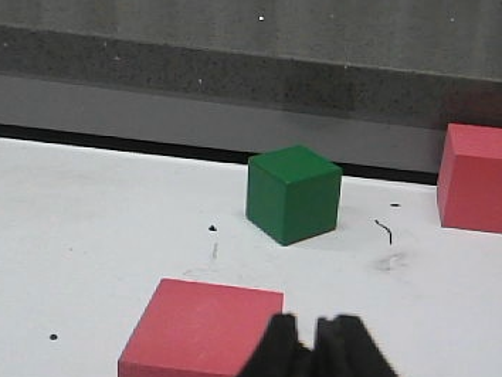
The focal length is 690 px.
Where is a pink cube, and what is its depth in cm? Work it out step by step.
Position in the image: (489, 163)
Endpoints: (481, 229), (493, 128)
Size in the image = √((493 - 481)² + (229 - 128)²) = 102 px
True size ≈ 8.0 cm
Distance = focal length · true size / size in the image = 690 · 8.0 / 102 = 54.1 cm
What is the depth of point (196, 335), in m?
0.298
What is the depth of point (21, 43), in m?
0.562
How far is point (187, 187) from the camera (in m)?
0.542
